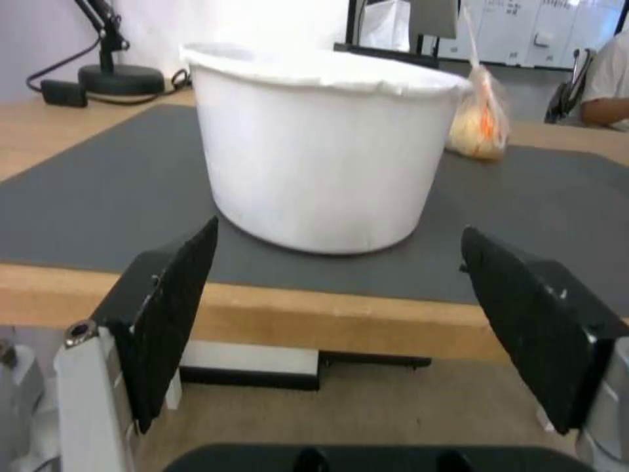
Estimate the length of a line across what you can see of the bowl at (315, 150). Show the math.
True size ≈ 17.0 cm
Edges: (203, 144), (439, 158)
Size in pixels = √((439 - 203)² + (158 - 144)²) = 236 px
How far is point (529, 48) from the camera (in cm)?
269.3
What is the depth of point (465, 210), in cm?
31.1
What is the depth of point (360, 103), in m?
0.171
